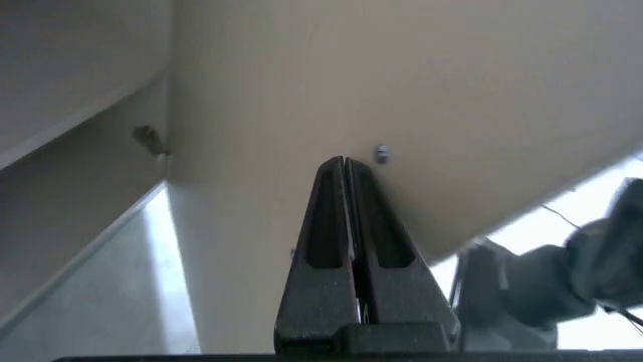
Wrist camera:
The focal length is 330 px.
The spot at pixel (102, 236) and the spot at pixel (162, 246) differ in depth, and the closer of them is the spot at pixel (102, 236).
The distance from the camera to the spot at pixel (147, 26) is 40.7 centimeters.
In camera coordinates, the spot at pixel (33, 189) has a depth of 54.0 centimeters.
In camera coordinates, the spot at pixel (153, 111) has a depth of 53.4 centimeters.
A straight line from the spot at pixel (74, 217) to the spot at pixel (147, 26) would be 35.7 centimeters long.
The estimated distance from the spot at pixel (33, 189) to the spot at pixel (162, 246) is 24.9 centimeters.
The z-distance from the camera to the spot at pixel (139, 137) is 57.6 centimeters.
